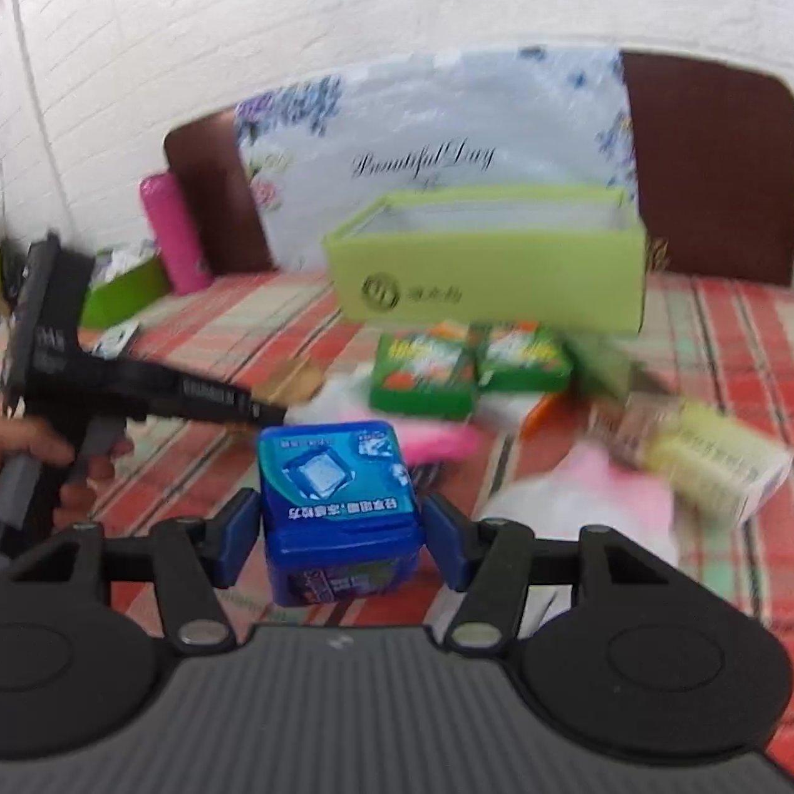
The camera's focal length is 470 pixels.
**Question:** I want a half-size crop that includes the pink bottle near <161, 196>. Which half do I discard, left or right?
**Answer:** right

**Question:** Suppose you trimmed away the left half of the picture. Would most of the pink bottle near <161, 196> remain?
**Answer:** no

